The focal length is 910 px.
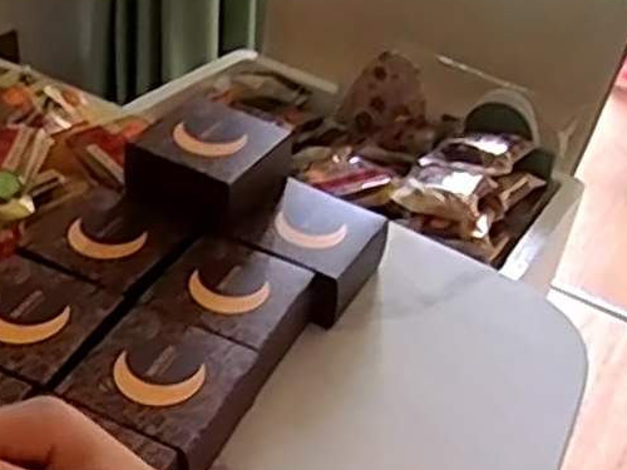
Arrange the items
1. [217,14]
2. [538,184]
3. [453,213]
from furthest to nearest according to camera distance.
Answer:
[217,14], [538,184], [453,213]

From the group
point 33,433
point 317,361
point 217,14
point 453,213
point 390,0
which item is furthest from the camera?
point 217,14

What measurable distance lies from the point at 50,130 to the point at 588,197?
1496 millimetres

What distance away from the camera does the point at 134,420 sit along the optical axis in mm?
488

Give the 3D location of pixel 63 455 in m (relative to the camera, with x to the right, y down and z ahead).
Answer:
(-0.097, 0.086, 0.355)

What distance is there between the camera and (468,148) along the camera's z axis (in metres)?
0.945

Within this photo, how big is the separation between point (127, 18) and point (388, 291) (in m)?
1.036

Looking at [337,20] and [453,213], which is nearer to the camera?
[453,213]

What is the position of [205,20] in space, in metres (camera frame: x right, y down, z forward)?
(-0.174, -0.344, 1.461)

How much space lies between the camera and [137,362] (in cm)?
52.2

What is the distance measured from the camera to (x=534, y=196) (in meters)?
0.963

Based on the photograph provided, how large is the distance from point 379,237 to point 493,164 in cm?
31.3

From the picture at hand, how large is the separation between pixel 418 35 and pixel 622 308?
89.7 centimetres

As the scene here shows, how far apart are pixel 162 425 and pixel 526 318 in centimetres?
28.3

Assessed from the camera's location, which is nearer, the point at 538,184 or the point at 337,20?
the point at 538,184

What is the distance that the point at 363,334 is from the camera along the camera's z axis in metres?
0.628

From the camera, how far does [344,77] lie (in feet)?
3.778

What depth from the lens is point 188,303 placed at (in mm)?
566

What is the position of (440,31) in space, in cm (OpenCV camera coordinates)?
(15.3, -24.4, 109.2)

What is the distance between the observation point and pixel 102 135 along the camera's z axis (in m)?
0.728

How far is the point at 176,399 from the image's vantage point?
50.3 cm

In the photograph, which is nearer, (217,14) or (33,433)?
(33,433)

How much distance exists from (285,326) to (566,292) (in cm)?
128.7
